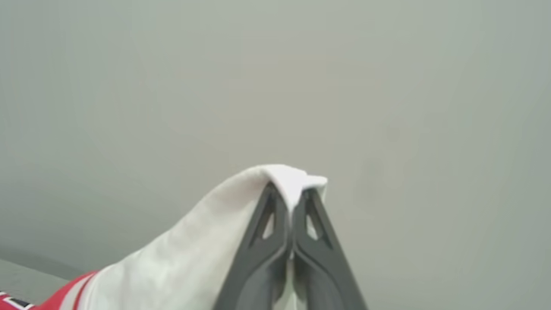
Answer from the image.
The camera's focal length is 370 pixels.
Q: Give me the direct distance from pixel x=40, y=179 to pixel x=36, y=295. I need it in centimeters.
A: 29.6
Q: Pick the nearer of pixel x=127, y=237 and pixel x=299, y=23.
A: pixel x=299, y=23
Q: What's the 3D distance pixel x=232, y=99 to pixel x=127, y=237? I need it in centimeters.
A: 33.1
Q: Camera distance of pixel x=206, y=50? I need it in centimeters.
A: 48.5
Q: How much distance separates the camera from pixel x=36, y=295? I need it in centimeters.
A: 43.7
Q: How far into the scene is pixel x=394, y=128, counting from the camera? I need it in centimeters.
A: 45.1
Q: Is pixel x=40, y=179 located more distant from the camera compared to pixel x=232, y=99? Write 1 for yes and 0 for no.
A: 1
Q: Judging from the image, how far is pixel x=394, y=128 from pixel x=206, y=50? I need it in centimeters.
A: 25.6
